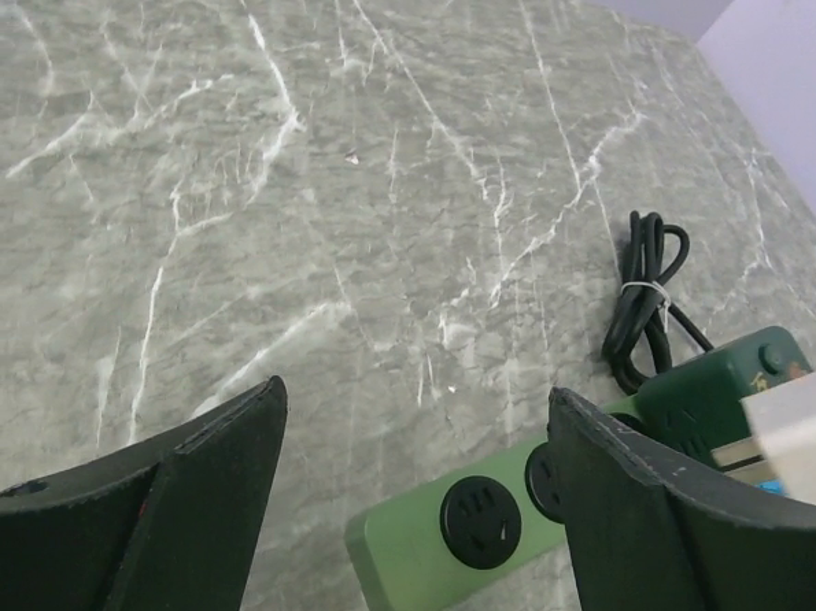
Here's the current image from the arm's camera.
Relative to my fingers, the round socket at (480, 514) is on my right.
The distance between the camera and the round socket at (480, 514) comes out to 220mm.
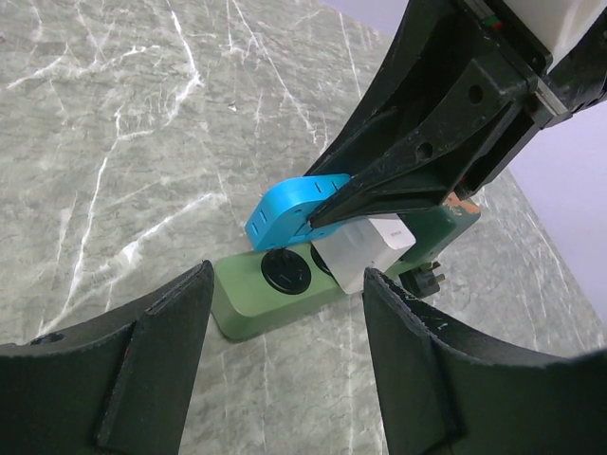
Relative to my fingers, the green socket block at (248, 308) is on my left.
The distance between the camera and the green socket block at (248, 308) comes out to 224mm.
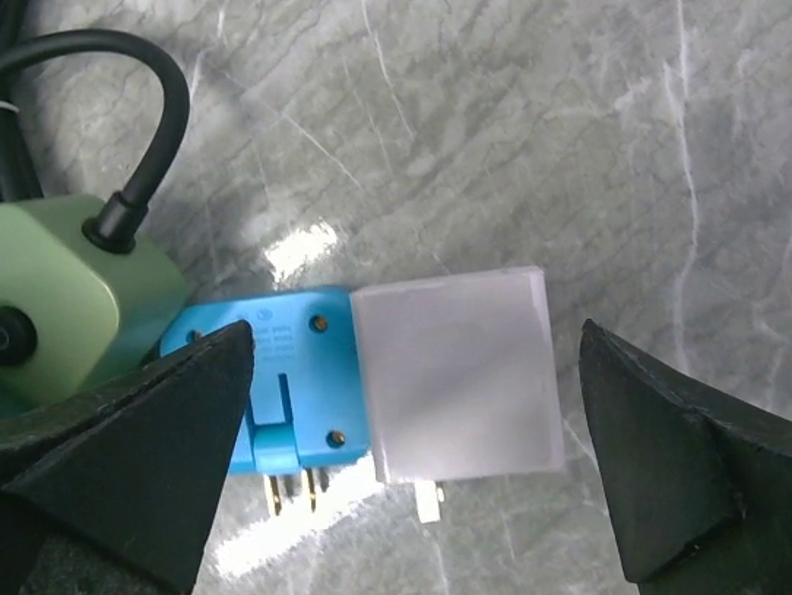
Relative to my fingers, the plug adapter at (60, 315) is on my left.
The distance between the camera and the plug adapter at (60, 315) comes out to 143mm.
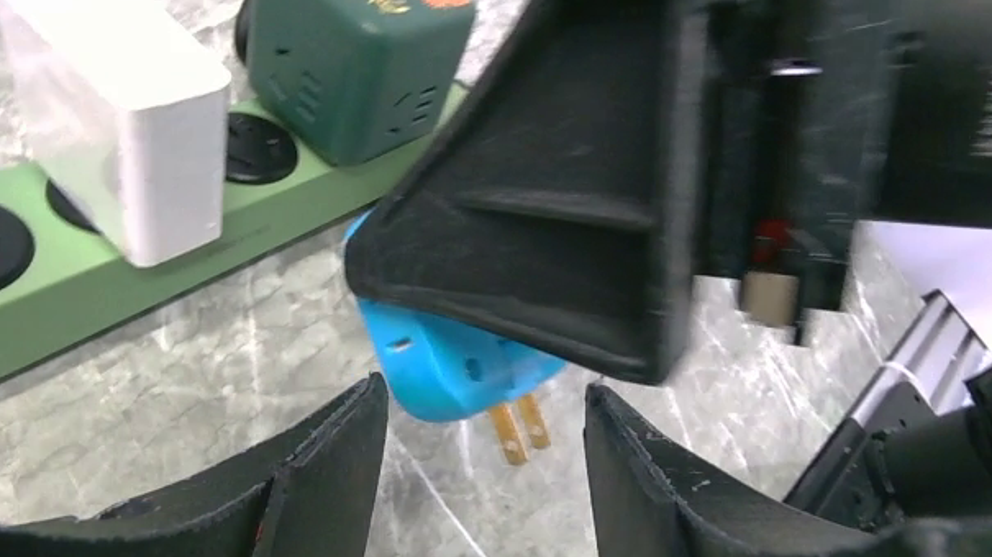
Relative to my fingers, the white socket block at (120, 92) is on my left.
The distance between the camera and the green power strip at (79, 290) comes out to 178mm.
